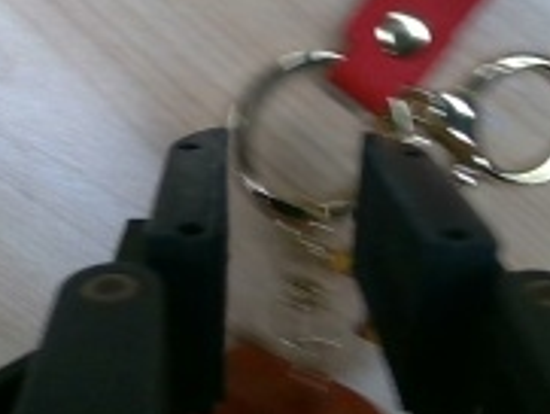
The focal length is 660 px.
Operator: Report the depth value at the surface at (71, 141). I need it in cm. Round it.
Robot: The surface at (71, 141) sits about 12 cm away.
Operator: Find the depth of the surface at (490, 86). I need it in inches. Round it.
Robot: Roughly 5 in.
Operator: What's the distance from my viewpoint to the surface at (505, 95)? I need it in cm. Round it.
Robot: 12 cm or so.
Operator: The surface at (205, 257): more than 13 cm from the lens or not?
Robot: No
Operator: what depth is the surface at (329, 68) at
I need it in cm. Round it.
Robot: About 12 cm from the camera.
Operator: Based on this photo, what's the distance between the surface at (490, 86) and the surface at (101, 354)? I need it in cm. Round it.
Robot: Roughly 9 cm.
